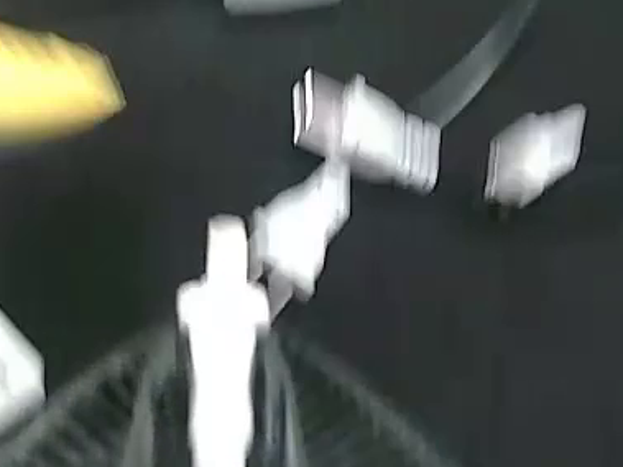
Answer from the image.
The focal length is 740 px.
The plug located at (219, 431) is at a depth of five inches.
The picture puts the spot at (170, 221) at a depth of ten inches.
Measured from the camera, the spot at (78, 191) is ten inches away.
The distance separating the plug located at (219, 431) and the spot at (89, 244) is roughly five inches.
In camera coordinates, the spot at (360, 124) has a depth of ten inches.
